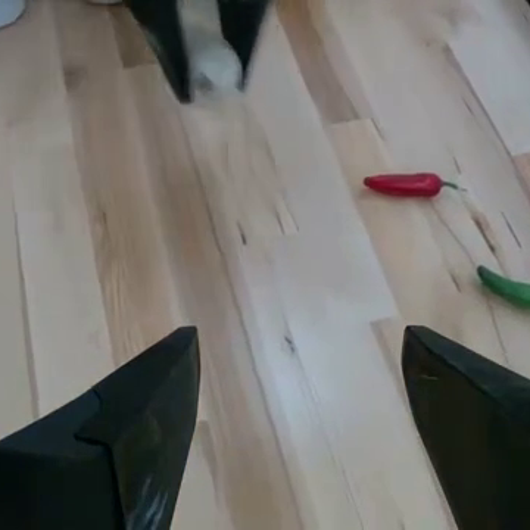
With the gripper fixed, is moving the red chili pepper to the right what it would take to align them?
no

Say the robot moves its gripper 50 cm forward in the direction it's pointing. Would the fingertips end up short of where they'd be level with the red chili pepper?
no

